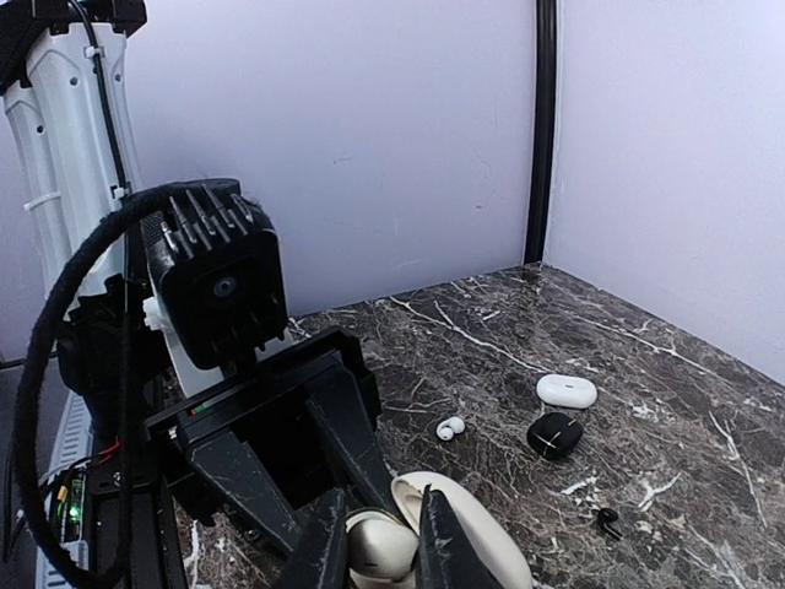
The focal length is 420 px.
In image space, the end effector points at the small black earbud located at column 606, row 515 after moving down.
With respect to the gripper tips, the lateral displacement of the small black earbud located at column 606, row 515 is 18 cm to the right.
